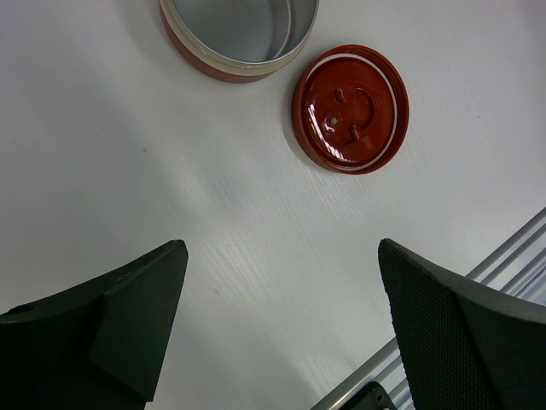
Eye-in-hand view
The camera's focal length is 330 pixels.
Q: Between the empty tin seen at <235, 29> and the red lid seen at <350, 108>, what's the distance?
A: ~12 centimetres.
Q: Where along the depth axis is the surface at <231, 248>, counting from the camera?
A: ~30 centimetres.
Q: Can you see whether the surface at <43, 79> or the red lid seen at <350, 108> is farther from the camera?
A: The red lid seen at <350, 108>.
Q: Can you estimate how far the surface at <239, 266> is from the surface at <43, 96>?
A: ~20 centimetres.
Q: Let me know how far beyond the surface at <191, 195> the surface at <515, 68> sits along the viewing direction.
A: ~10 centimetres.
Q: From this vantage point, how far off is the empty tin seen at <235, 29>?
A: ~27 centimetres.
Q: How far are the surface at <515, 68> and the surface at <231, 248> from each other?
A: ~39 centimetres.
